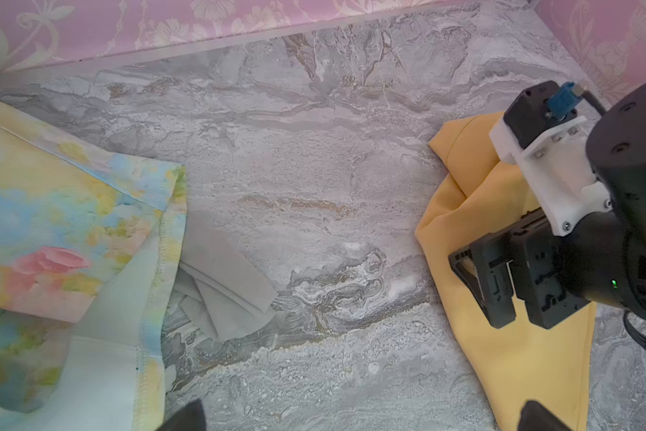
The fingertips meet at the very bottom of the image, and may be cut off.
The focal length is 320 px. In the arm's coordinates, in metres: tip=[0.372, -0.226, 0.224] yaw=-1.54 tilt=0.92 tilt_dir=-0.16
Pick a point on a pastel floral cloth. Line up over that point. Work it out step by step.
Pastel floral cloth: at (30, 212)
Spot straight below the gripper: (301, 404)
Error right in the picture ≈ -0.188 m
Error up in the picture ≈ 0.109 m
Picture right, in the arm's axes = (cos(yaw), sin(yaw)) = (cos(-1.54), sin(-1.54)) = (0.031, -1.000)
Picture up, in the arm's axes = (-sin(yaw), cos(yaw)) = (1.000, 0.031)
Move = error right · picture right + error up · picture up = -0.188 · (0.031, -1.000) + 0.109 · (1.000, 0.031) = (0.103, 0.191) m
Goal = tip + move = (0.372, -0.226) + (0.103, 0.191) = (0.475, -0.035) m
Length of the move = √(0.103² + 0.191²) = 0.217 m
Lined up before moving (within 0.02 m)? 0.217 ≥ 0.02, so no
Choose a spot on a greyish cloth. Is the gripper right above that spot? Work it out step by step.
Greyish cloth: at (229, 293)
Spot straight below the gripper: (301, 404)
Error right in the picture ≈ -0.069 m
Error up in the picture ≈ 0.081 m
Picture right, in the arm's axes = (cos(yaw), sin(yaw)) = (cos(-1.54), sin(-1.54)) = (0.031, -1.000)
Picture up, in the arm's axes = (-sin(yaw), cos(yaw)) = (1.000, 0.031)
Move = error right · picture right + error up · picture up = -0.069 · (0.031, -1.000) + 0.081 · (1.000, 0.031) = (0.079, 0.072) m
Goal = tip + move = (0.372, -0.226) + (0.079, 0.072) = (0.451, -0.154) m
Length of the move = √(0.079² + 0.072²) = 0.107 m
Lined up (within 0.02 m)? 0.107 ≥ 0.02, so no
